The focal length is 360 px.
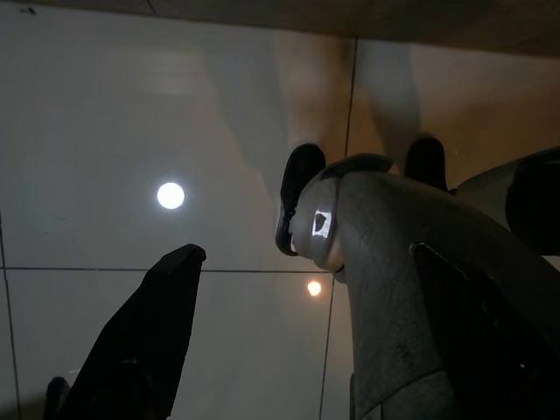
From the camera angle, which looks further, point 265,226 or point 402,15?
point 265,226

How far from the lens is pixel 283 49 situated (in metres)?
0.558

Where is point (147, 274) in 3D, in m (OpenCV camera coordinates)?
(-0.034, 0.016, 0.090)

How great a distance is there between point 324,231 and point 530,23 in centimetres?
42.6

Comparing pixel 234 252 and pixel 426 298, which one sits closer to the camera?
pixel 426 298

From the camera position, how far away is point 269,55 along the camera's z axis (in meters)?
0.557

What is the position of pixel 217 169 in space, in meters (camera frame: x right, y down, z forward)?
(-0.108, -0.065, 0.589)

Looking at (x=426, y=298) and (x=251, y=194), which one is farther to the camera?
(x=251, y=194)

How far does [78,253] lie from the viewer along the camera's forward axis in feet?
1.957

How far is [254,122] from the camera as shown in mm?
578

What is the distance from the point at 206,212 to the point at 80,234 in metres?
0.210

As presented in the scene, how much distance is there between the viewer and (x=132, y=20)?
1.723 ft

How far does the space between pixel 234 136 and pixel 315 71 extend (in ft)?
0.546

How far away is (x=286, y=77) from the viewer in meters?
0.568

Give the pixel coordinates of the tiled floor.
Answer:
(105,114)

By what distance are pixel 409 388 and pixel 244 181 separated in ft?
1.701

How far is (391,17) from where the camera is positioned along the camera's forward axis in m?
0.469

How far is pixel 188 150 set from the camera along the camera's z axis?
0.576 m
